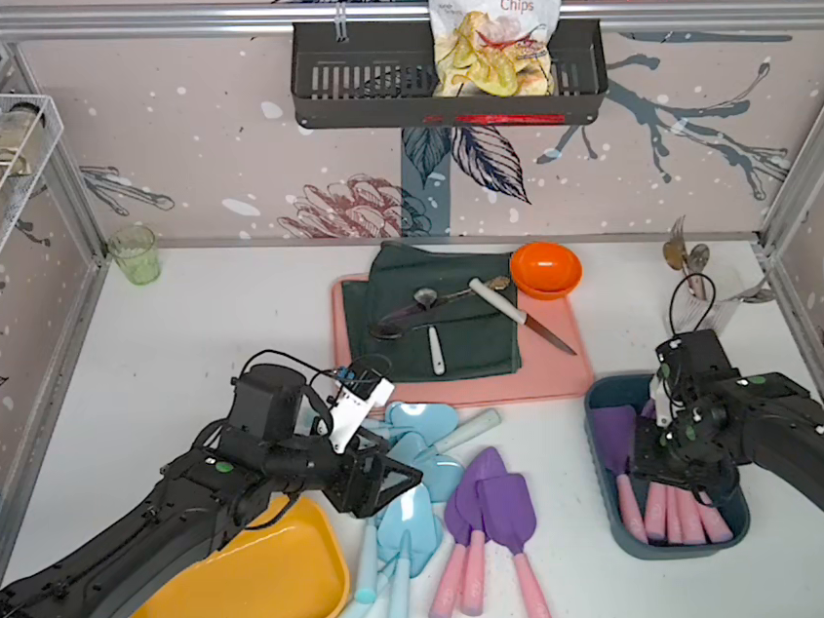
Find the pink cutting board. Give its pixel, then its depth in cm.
(556, 362), 106.7 cm
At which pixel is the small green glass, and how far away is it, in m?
(134, 247), 1.186 m
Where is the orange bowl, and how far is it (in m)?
(537, 269), 1.128 m
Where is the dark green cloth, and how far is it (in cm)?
(411, 289), 115.6 cm
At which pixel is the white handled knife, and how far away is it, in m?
(480, 289), 1.140 m
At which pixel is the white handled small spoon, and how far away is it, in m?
(436, 351), 1.071 m
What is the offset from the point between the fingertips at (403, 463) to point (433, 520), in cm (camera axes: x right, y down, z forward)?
3.9, 9.1, 8.3
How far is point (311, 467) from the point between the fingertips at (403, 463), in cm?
13.4
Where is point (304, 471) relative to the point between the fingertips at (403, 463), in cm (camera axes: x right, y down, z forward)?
-10.0, -1.5, -9.9
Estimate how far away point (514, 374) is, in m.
1.041
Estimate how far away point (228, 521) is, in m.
0.607
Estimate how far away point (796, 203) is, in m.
1.200
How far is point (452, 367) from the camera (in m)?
1.052
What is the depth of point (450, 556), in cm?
87.2
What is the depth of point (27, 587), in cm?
46.4
